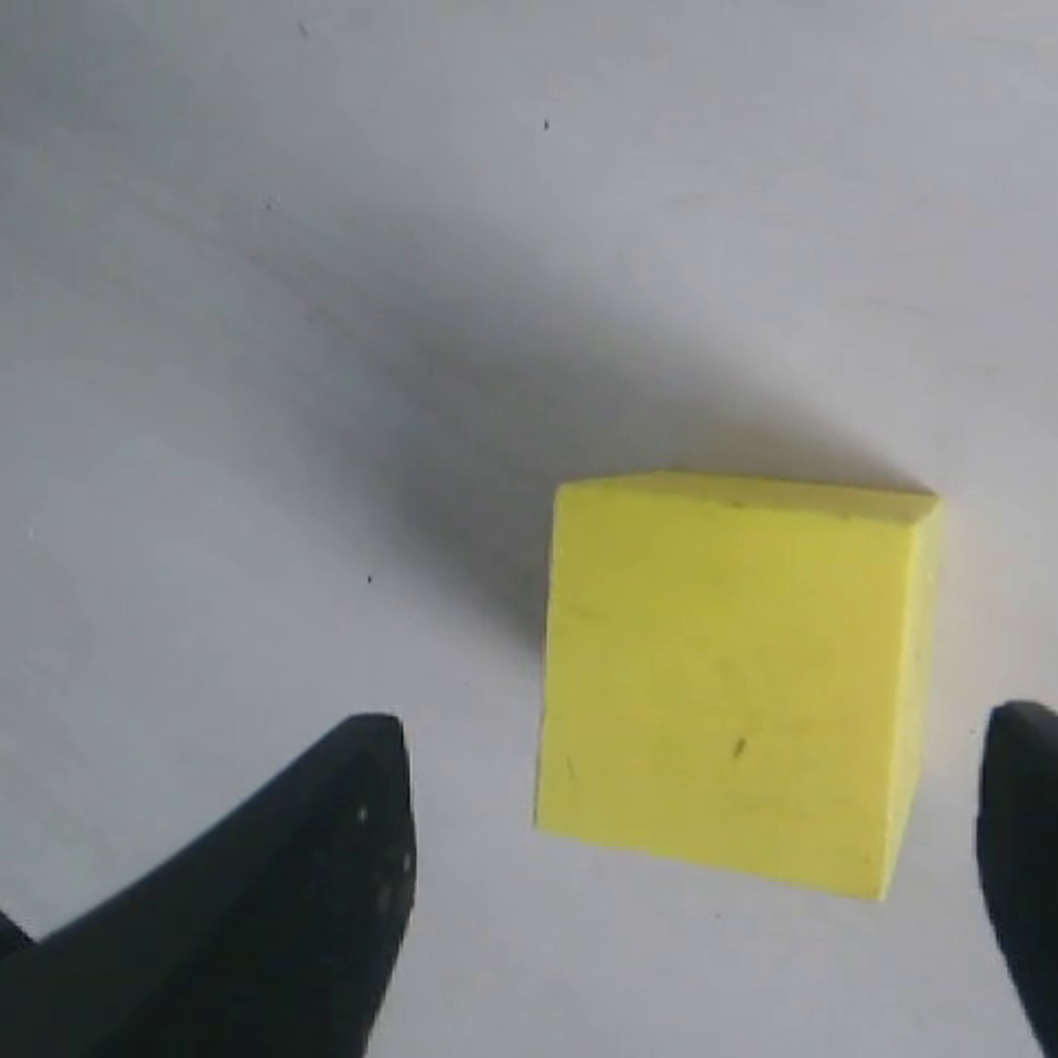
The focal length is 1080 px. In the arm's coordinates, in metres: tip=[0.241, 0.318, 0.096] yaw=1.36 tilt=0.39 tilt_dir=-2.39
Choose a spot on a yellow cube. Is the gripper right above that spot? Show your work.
Yellow cube: at (737, 677)
Where the gripper would land: (794, 658)
Gap right in the picture ~ -0.009 m
Gap up in the picture ~ -0.004 m
Picture right, in the arm's axes = (cos(yaw), sin(yaw)) = (cos(1.36), sin(1.36)) = (0.209, 0.978)
Picture up, in the arm's axes = (-sin(yaw), cos(yaw)) = (-0.978, 0.209)
Move = gap right * picture right + gap up * picture up = -0.009 * (0.209, 0.978) + (-0.004) * (-0.978, 0.209) = (0.002, -0.010) m
New position = tip + move = (0.241, 0.318) + (0.002, -0.010) = (0.243, 0.308) m
Distance to move = sqrt(0.002**2 + (-0.010)**2) = 0.010 m
Lined up (within 0.02 m)? 0.010 < 0.02, so yes
